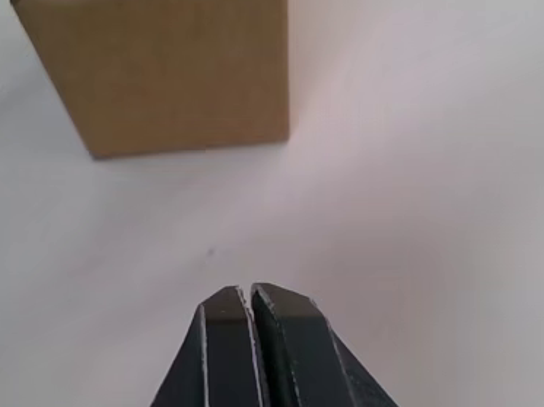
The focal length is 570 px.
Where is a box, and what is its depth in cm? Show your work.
Pixel: (161, 48)
Edge pixels: (29, 37), (286, 37)
Span in pixels = 286 - 29 = 257 px
Physical span: about 6.5 cm
Depth = focal length * physical span / span in pixels = 570 * 6.5 / 257 = 14.4 cm
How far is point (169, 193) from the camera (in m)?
0.17
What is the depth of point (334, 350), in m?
0.07
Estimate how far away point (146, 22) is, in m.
0.14
